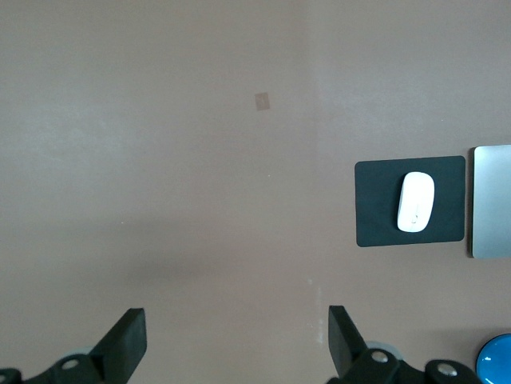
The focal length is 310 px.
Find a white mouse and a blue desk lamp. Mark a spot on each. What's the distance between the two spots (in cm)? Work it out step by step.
White mouse: pixel (417, 202), depth: about 56.1 cm
Blue desk lamp: pixel (497, 361), depth: about 60.6 cm
Offset in the image plane: about 36.2 cm
Depth offset = 60.6 - 56.1 = 4.5 cm
Distance = sqrt(offset in the image plane^2 + depth offset^2) = sqrt(36.2^2 + 4.5^2) = 36.5 cm
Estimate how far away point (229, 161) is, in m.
0.570
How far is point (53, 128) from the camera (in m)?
0.563
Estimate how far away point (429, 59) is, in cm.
54.7
